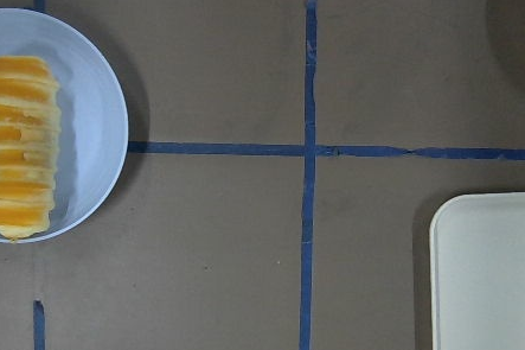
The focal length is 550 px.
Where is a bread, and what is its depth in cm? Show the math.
Pixel: (17, 145)
Edges: (16, 240), (19, 56)
Apparent size = sqrt((19 - 16)^2 + (240 - 56)^2) = 184 px
Physical size: about 15.3 cm
Depth = focal length * physical size / apparent size = 550 * 15.3 / 184 = 45.7 cm
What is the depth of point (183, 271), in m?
0.51
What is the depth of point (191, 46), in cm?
49.2
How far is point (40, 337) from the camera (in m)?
0.51
